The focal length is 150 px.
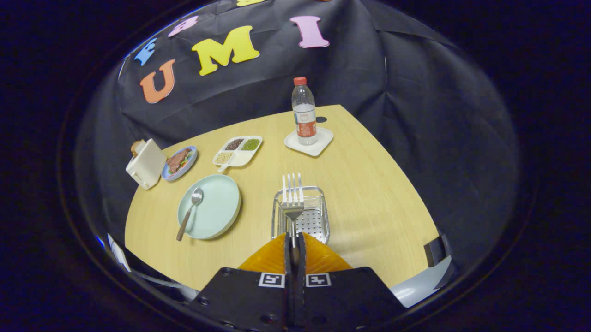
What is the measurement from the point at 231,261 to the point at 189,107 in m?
0.915

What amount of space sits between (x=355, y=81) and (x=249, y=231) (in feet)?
3.104

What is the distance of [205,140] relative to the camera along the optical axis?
0.616 meters

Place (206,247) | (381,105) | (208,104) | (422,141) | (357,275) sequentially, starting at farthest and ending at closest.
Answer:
(381,105) > (208,104) > (422,141) > (206,247) > (357,275)

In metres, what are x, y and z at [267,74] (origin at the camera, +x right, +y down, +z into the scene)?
(-0.174, -0.590, 0.618)

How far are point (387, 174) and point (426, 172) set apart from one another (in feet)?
1.909

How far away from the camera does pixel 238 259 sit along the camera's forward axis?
22.4 cm

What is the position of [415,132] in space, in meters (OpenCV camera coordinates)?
(0.645, -0.241, 0.615)

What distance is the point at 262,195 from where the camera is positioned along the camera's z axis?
34.7 centimetres

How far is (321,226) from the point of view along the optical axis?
25.9 cm

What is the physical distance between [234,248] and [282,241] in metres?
0.206

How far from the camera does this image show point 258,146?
47.6 centimetres

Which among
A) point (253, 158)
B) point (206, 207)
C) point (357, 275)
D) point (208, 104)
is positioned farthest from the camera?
point (208, 104)

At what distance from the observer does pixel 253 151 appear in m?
0.460

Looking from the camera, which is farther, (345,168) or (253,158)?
(253,158)

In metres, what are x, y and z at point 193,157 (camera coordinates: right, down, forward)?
(-0.414, -0.057, 0.471)

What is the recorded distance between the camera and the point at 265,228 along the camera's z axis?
0.280 meters

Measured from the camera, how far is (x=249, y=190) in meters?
0.361

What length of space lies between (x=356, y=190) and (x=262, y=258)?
0.913 feet

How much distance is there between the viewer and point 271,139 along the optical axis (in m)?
0.522

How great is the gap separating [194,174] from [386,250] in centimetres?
61.1

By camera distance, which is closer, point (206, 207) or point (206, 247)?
point (206, 247)

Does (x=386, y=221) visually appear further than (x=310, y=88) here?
No
